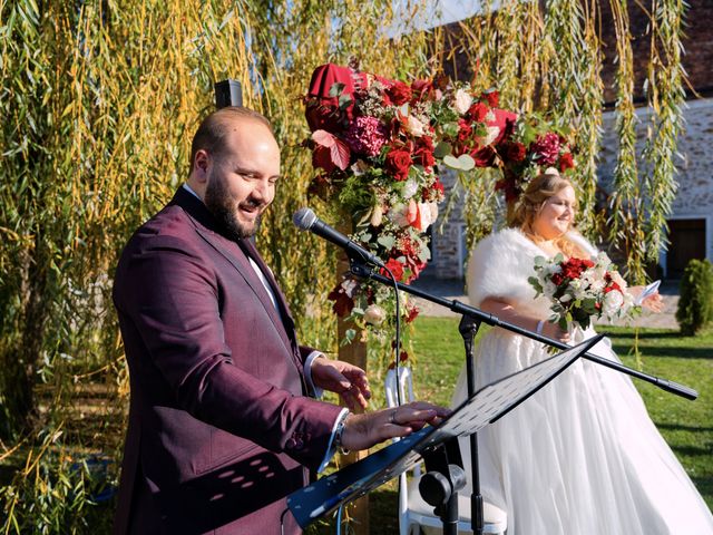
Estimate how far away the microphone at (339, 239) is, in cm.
180.6
